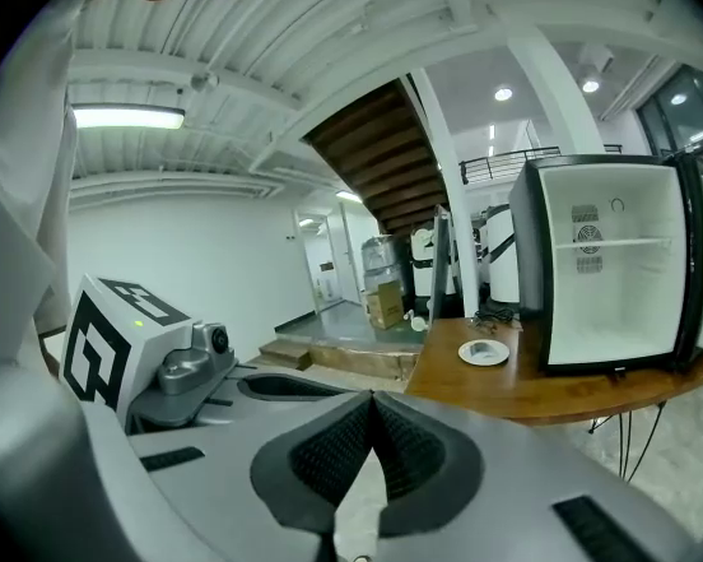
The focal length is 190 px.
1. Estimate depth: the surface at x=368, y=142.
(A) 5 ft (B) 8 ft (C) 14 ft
B
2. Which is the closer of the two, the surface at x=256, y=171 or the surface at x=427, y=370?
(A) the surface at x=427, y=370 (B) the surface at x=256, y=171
A
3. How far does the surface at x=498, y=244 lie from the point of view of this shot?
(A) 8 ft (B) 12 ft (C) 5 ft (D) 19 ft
C
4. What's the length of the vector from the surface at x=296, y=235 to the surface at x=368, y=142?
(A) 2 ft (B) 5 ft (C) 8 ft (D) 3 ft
C
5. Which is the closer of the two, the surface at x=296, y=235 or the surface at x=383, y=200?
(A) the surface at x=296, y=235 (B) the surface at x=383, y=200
B
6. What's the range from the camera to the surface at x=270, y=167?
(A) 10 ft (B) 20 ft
A
